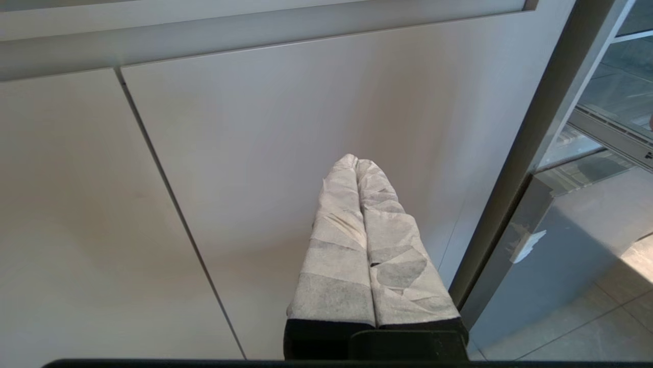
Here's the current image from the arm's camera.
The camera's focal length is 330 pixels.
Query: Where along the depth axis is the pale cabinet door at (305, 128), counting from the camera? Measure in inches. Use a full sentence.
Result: From the viewpoint of this photo, the pale cabinet door at (305, 128) is 14.0 inches away.
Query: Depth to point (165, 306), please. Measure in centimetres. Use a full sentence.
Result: The estimated depth of point (165, 306) from the camera is 45.2 centimetres.
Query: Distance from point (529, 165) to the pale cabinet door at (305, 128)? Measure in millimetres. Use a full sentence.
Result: The real-world distance between the pale cabinet door at (305, 128) and point (529, 165) is approximately 434 millimetres.
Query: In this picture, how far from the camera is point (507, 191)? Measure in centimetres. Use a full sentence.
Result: From the viewpoint of this photo, point (507, 191) is 62.3 centimetres away.
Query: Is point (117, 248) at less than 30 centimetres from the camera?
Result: no
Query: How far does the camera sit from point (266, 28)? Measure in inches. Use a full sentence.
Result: From the lens, point (266, 28) is about 11.0 inches away.
